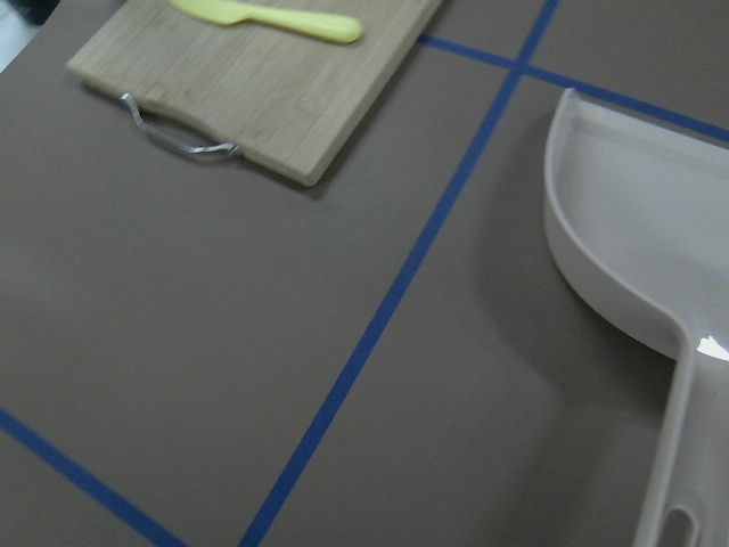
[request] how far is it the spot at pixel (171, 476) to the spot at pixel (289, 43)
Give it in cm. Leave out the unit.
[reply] 32.7
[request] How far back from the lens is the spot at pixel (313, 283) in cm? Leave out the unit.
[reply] 35.1
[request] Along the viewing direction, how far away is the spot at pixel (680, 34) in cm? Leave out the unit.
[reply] 39.0
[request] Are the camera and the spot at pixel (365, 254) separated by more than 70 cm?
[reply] Nope.
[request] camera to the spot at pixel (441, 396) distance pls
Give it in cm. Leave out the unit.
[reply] 31.3
